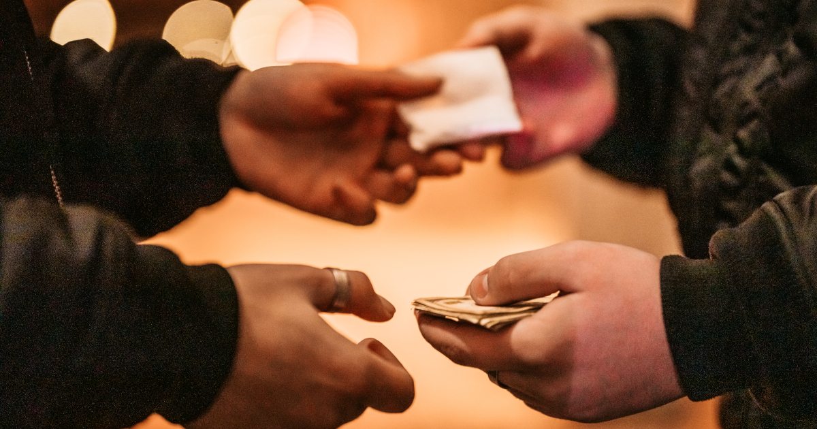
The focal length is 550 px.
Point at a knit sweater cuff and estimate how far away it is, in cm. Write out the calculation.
Location: (703, 327)
Edges: (683, 257), (722, 393)
Apparent span = sqrt((722 - 683)^2 + (393 - 257)^2) = 141 px
Real span: about 6.6 cm
Distance from the camera = focal length * real span / apparent span = 550 * 6.6 / 141 = 25.7 cm
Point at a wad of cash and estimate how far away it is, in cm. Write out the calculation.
Location: (481, 312)
Edges: (412, 306), (552, 299)
Apparent span = sqrt((552 - 412)^2 + (306 - 299)^2) = 140 px
Real span: about 7.2 cm
Distance from the camera = focal length * real span / apparent span = 550 * 7.2 / 140 = 28.3 cm
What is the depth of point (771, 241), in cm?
25.5
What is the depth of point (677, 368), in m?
0.262
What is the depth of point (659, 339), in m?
0.265
